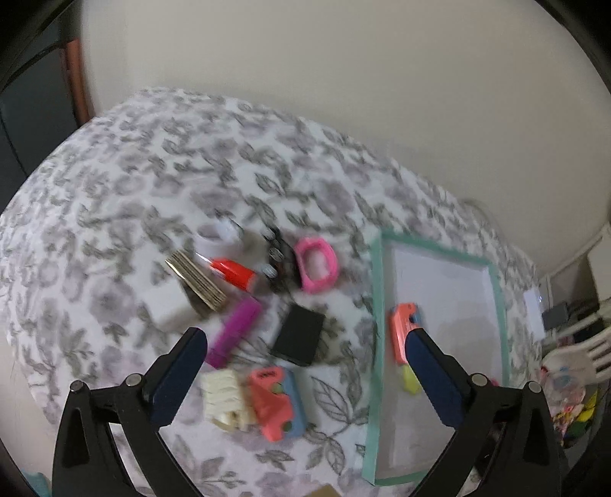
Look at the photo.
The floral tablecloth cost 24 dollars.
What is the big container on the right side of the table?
A white tray with a green rim
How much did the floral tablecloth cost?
The floral tablecloth cost 24 dollars.
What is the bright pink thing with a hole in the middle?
It is a pink ring-shaped object, though its exact use isn't clear.
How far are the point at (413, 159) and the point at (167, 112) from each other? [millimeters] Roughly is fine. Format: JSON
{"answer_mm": 558}
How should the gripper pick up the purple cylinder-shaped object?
Gently, across its narrow middle
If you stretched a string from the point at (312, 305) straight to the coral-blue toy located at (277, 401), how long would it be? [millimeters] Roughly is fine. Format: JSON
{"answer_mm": 107}
